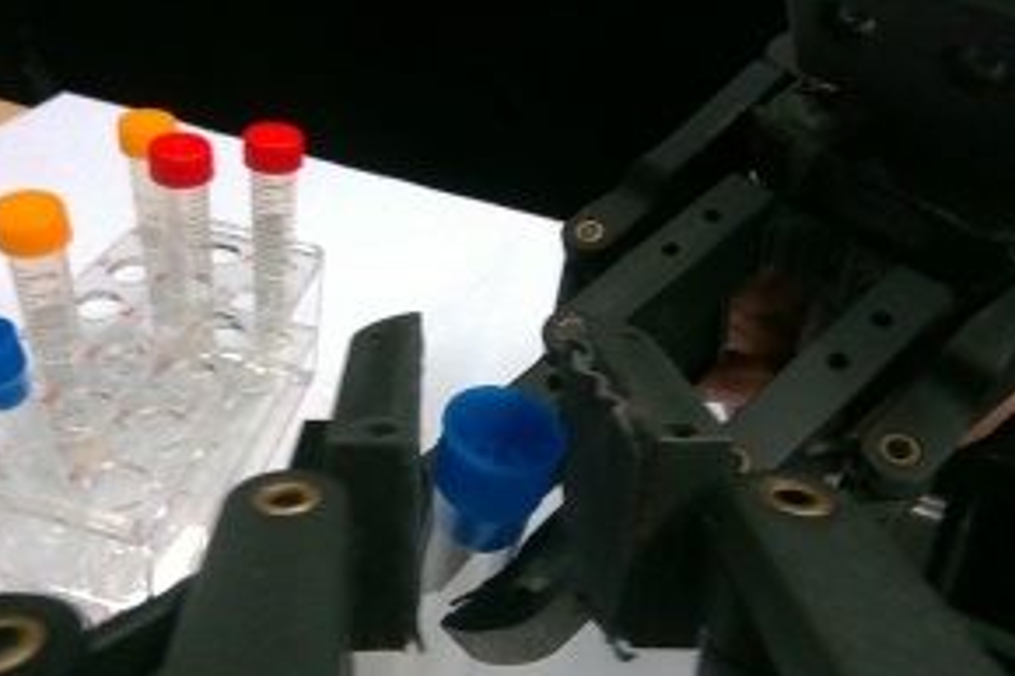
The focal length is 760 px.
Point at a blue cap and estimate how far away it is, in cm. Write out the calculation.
Pixel: (495, 457)
Endpoints: (500, 387), (500, 548)
Span in the image = 548 - 387 = 161 px
Physical span ≈ 2.2 cm
Depth = focal length · physical span / span in the image = 760 · 2.2 / 161 = 10.4 cm
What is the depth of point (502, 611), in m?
0.108
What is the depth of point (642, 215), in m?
0.143
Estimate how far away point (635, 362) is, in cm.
8.5
